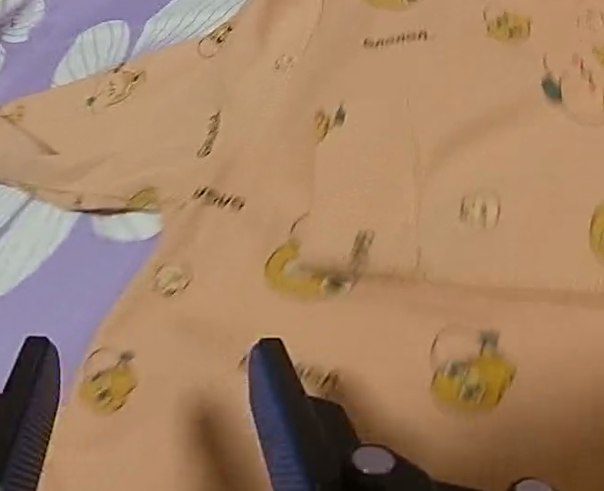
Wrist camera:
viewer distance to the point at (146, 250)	228 mm
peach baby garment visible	true
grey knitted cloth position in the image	no grey knitted cloth in view
